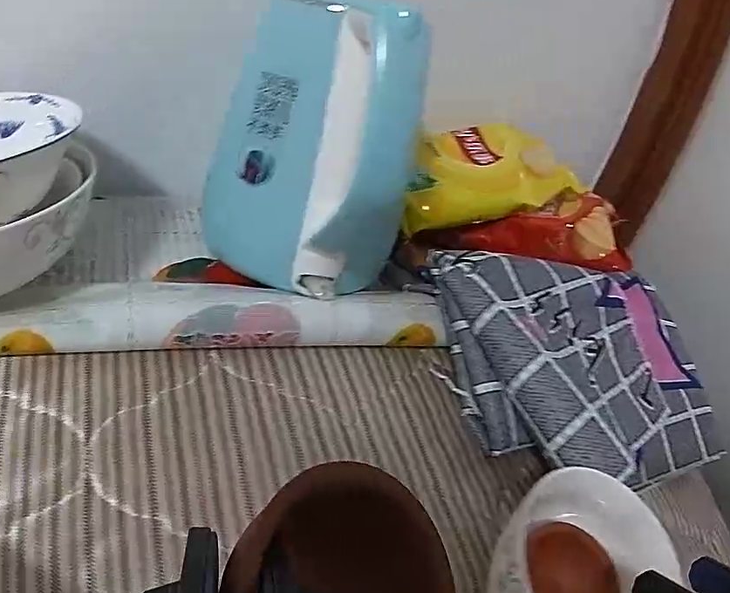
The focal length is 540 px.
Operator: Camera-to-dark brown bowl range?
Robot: around 12.2 cm
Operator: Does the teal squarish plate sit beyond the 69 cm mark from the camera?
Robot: not visible
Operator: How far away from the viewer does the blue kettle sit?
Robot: around 31.3 cm
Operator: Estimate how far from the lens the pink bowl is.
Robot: can't see any pink bowl
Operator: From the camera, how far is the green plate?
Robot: not found
